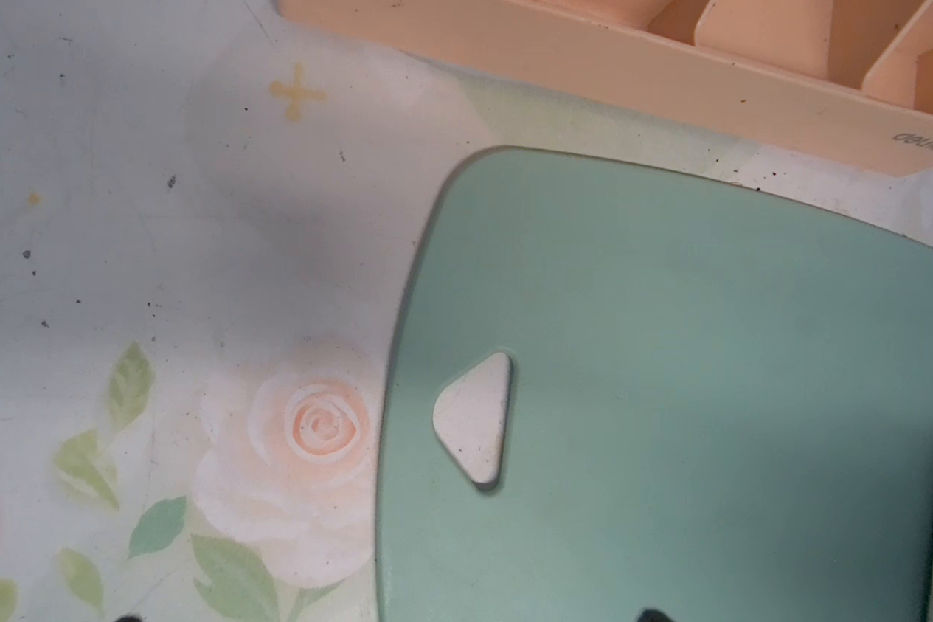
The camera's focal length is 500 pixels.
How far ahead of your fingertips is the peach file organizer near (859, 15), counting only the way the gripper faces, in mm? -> approx. 185 mm
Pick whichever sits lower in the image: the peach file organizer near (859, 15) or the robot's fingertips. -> the robot's fingertips
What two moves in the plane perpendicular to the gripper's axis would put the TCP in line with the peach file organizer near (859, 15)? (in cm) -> right: 20.2 cm, up: 10.2 cm
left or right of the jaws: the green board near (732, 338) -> right
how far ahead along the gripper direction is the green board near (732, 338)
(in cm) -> approx. 15.1 cm
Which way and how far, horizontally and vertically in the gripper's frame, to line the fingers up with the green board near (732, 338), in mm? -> right: 165 mm, down: 29 mm
